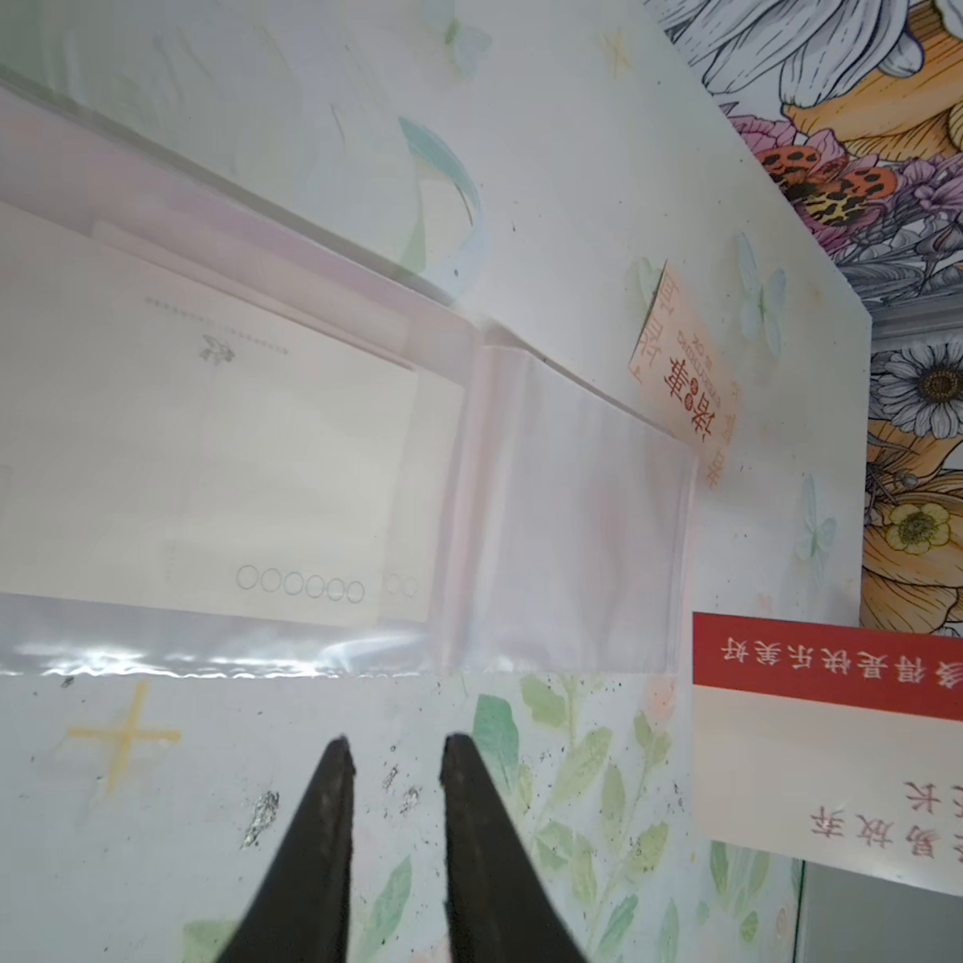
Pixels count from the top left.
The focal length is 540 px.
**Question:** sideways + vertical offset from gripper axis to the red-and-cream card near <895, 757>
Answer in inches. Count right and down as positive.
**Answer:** (7.8, 4.3)

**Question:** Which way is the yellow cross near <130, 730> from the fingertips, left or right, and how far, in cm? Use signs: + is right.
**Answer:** -8.6

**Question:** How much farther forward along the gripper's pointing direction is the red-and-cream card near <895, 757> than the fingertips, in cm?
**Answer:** 8.3

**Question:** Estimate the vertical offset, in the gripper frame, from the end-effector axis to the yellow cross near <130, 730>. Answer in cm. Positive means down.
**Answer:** 5.8

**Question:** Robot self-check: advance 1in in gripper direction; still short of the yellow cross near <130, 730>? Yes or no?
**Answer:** yes

